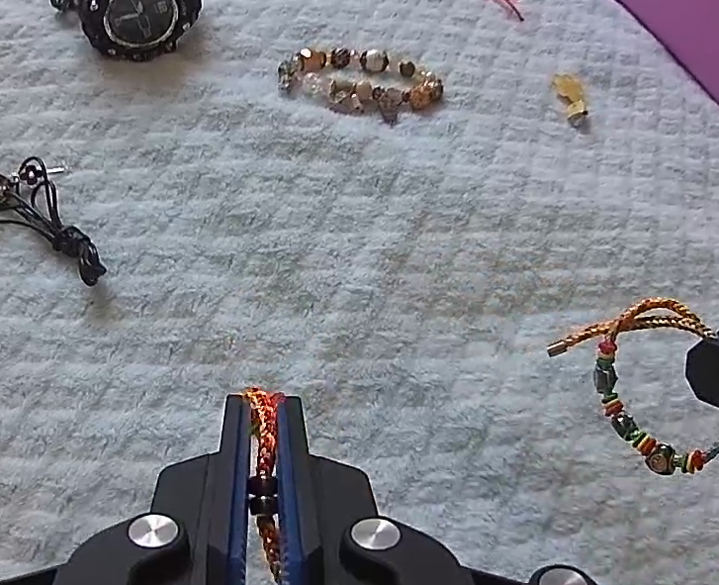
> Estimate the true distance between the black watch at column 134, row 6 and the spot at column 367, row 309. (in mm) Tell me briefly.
That's roughly 196 millimetres.
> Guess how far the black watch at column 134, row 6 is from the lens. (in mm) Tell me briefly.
Maybe 273 millimetres.
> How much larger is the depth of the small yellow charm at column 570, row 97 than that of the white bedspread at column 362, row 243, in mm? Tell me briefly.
78 millimetres more distance.
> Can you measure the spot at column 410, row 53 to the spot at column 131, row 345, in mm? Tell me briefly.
They're about 219 millimetres apart.
